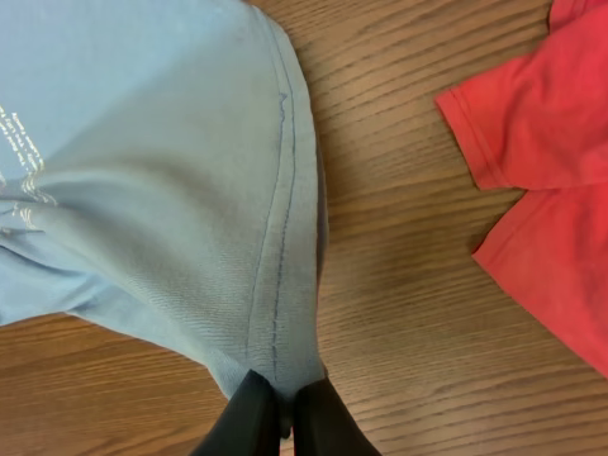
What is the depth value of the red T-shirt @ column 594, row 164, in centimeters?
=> 26.8 centimeters
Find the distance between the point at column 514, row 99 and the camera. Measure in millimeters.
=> 284 millimeters
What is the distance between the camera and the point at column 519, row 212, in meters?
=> 0.299 meters
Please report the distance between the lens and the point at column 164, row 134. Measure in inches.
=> 12.2 inches
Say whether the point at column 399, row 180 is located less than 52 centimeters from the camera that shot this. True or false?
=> True
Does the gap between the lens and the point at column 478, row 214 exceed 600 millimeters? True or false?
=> False
